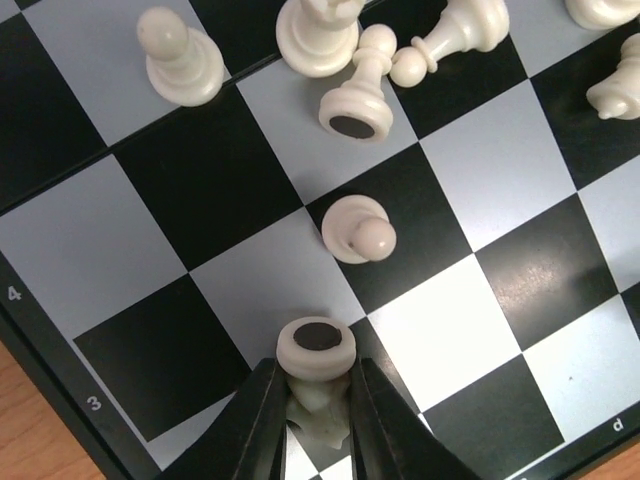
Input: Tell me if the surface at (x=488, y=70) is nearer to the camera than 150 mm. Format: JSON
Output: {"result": true}
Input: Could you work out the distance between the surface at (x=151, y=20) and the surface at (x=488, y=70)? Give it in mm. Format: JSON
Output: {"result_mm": 75}
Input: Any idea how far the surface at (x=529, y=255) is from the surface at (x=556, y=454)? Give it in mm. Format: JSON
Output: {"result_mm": 59}
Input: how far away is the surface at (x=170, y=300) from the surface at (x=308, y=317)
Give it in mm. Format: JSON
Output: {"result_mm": 33}
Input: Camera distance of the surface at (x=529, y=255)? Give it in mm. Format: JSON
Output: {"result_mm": 101}
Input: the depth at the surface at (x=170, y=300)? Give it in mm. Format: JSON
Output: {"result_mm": 92}
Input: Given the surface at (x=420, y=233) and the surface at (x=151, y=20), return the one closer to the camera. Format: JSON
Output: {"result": "surface at (x=151, y=20)"}
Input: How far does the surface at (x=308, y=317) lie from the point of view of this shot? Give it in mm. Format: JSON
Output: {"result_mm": 94}
